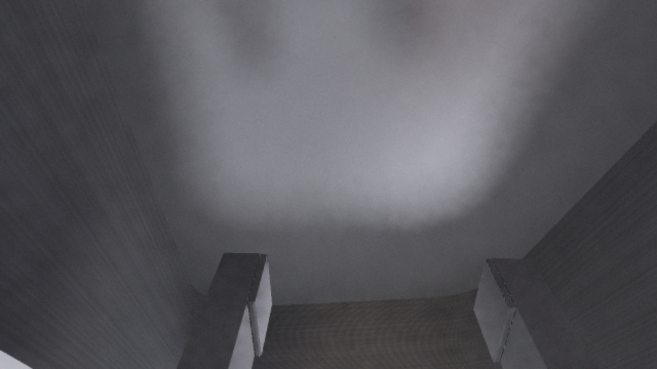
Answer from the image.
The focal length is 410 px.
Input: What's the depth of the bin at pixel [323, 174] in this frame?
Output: 16.7 centimeters
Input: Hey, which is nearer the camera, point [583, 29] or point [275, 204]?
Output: point [583, 29]
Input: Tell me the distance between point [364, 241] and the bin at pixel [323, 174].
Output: 6.1 centimeters
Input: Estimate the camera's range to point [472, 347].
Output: 26.1 centimeters
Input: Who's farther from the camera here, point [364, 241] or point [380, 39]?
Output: point [364, 241]
